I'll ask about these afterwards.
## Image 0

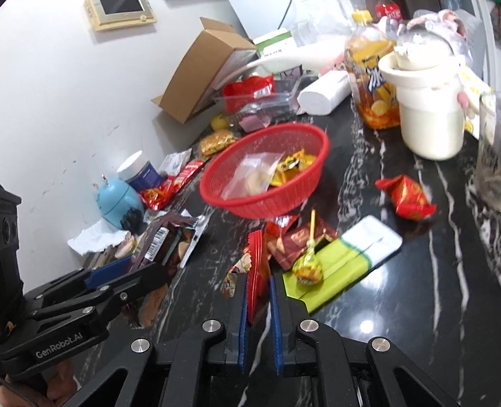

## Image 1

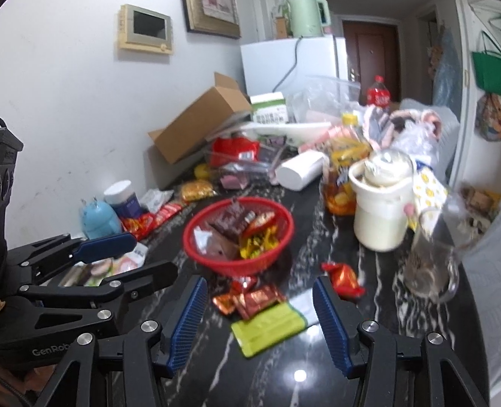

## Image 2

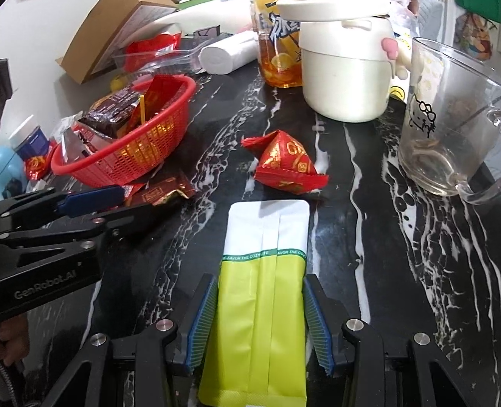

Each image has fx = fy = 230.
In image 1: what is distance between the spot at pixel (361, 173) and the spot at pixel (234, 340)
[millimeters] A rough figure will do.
~315 millimetres
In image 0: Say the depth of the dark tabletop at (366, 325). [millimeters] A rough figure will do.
~153 millimetres
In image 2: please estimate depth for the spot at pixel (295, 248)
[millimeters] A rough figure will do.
~127 millimetres
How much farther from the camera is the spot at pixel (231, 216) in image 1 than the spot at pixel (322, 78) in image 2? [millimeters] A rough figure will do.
194 millimetres
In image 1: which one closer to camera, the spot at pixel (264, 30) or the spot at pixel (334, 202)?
The spot at pixel (334, 202)
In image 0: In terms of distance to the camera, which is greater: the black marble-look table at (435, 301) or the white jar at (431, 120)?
The white jar
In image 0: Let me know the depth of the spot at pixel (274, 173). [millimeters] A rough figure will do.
~317 millimetres
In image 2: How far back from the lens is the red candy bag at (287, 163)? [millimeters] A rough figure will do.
~146 millimetres
